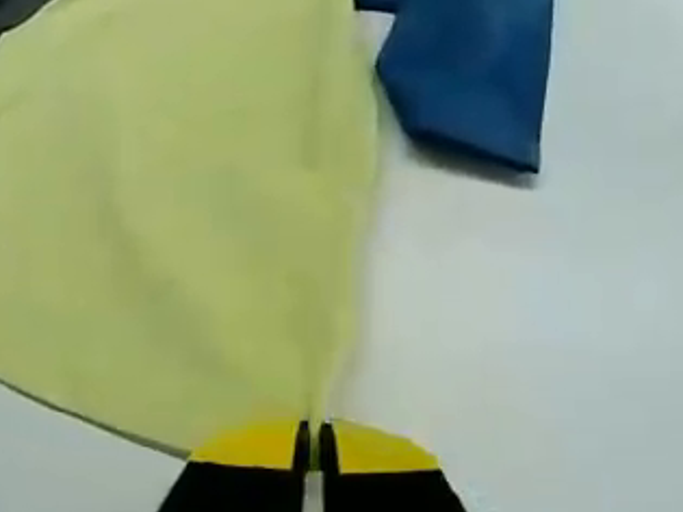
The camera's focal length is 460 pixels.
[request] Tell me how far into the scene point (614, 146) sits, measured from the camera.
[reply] about 16.9 cm
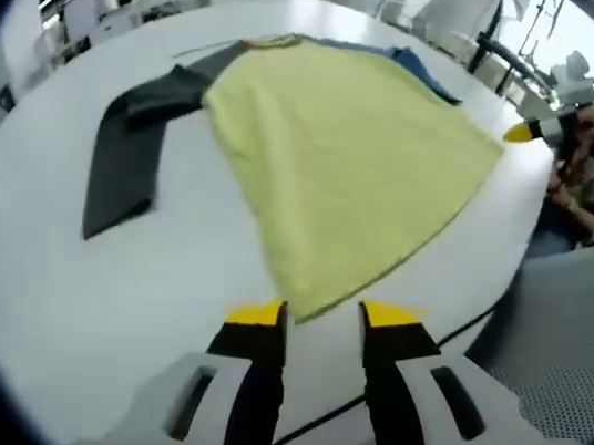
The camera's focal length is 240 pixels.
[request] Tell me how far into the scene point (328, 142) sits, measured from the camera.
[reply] about 21.2 cm
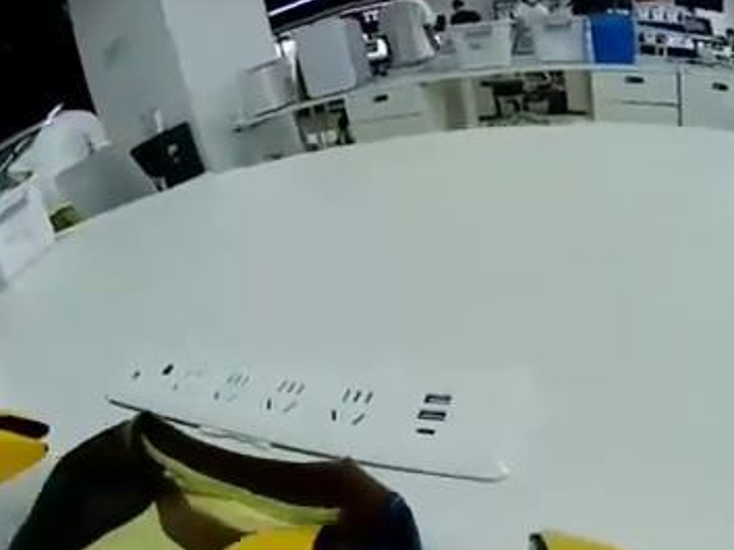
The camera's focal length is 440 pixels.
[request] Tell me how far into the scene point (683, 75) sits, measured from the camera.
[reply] about 134.9 cm
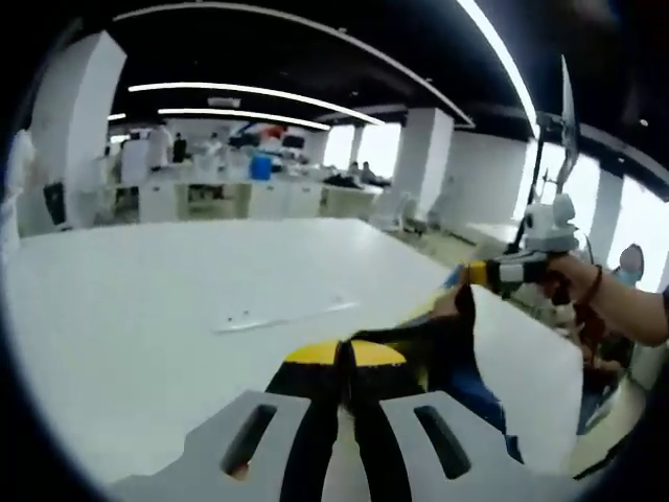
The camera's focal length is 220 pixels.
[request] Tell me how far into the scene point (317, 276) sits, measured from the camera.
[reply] about 53.4 cm
